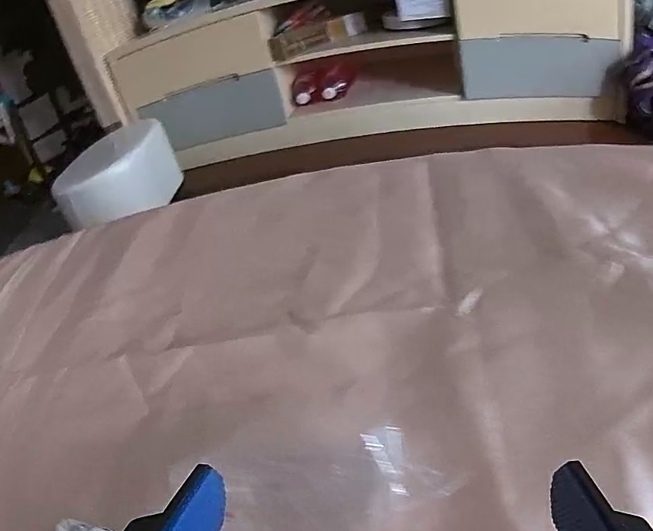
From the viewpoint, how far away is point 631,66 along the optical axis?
3.390 feet

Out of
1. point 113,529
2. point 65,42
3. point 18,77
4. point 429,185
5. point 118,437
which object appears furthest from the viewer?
point 18,77

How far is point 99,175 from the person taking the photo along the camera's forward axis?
3.371ft

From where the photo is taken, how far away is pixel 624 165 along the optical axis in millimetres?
268

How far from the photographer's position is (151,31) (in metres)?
1.316

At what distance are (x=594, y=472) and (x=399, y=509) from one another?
0.229ft

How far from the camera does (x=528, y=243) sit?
0.754 feet

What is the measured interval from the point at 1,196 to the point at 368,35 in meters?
1.919

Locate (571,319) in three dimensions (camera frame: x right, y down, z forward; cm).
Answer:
(10.6, 2.1, 18.4)

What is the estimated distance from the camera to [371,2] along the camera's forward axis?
1.240 meters

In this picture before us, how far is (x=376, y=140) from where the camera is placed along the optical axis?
1337 mm

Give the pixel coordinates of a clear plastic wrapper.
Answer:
(339, 519)

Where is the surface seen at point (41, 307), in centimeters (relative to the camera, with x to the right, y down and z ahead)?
(-21.6, 2.2, 30.9)

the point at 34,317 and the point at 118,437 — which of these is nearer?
the point at 118,437

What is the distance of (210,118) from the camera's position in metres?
1.363

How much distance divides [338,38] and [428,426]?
1343mm

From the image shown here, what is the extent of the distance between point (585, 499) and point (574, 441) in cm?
7.1

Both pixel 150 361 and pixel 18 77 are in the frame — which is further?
pixel 18 77
